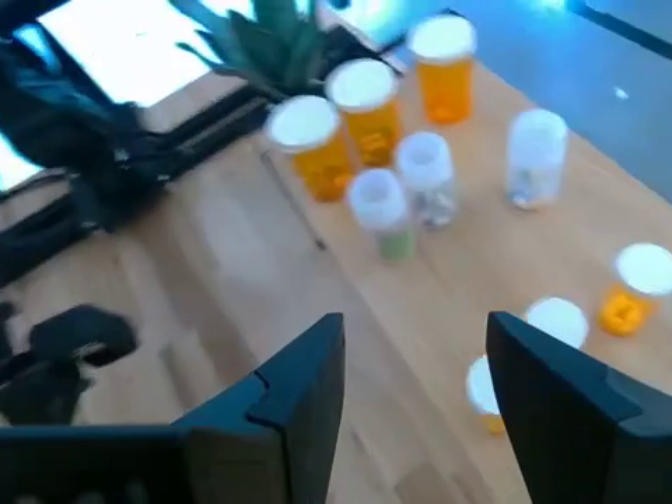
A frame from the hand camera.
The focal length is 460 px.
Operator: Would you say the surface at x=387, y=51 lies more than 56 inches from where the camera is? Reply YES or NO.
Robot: NO
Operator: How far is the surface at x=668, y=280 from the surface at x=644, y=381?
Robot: 6.9 centimeters
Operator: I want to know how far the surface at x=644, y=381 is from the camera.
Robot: 22.3 centimeters
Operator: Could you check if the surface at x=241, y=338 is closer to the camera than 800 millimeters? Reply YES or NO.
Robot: YES
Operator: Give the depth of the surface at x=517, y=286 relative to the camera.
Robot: 26.9 centimeters
